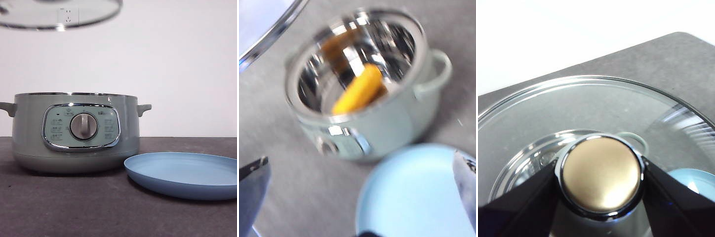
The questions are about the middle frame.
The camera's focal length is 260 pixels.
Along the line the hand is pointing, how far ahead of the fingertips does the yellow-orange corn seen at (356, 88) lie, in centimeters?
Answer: 31.1 centimeters.
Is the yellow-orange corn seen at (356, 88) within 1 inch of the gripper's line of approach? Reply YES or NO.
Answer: NO.
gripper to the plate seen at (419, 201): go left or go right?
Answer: Right.
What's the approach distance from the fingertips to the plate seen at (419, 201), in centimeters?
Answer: 19.1 centimeters.
